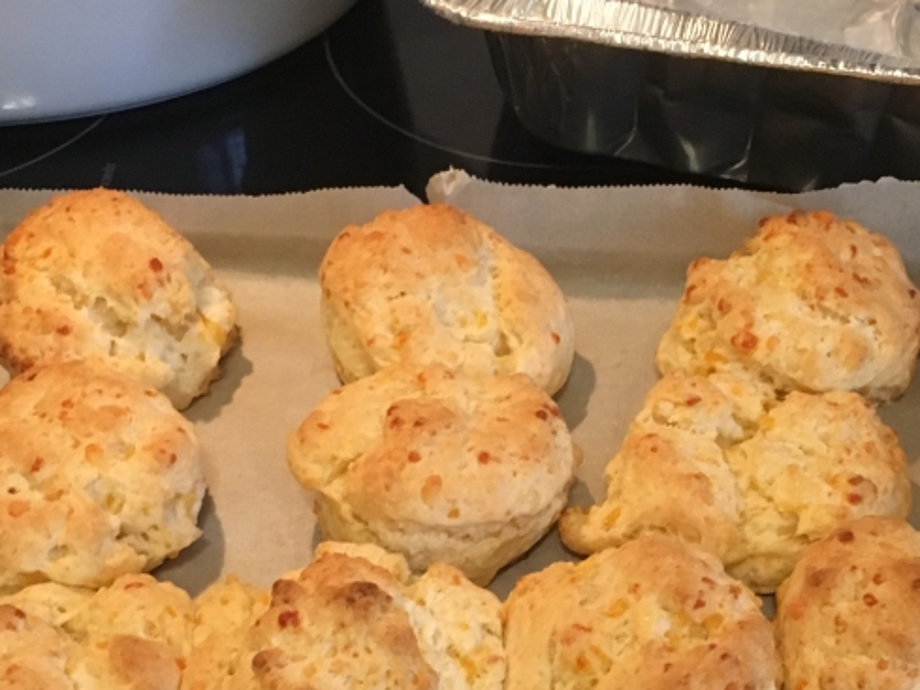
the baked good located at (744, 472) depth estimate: 410 mm.
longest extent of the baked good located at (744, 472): 83 mm.
